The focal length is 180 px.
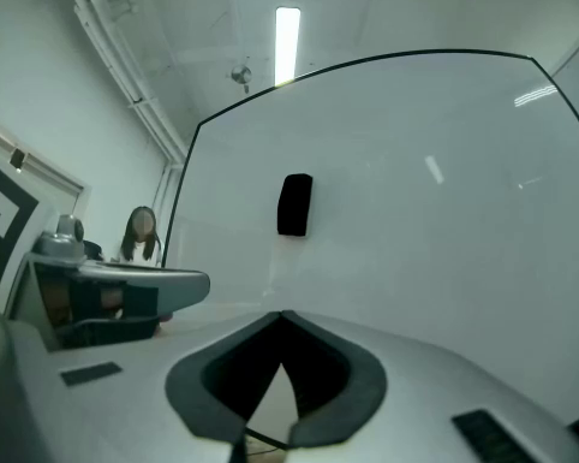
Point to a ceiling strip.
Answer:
[287,29]

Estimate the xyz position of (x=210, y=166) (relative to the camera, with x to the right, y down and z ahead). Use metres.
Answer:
(-0.223, -0.184, 0.467)

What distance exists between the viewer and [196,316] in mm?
360

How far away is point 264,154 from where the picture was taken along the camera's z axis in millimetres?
390

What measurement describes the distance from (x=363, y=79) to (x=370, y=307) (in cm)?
47.2

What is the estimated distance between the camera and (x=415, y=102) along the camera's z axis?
0.273 m

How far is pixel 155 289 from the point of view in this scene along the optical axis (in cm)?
8.8

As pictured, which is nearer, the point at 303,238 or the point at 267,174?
the point at 303,238

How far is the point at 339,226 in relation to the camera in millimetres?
286

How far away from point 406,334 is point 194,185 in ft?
1.915

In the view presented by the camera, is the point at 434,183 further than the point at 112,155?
No

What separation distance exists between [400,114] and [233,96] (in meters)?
2.617

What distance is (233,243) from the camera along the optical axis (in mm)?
363

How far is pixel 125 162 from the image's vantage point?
1633 mm

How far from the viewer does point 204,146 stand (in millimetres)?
513

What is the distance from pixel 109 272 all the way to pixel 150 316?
0.035 meters

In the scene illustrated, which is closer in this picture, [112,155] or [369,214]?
[369,214]

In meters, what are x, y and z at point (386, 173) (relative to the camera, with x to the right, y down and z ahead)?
(0.160, -0.093, 0.273)
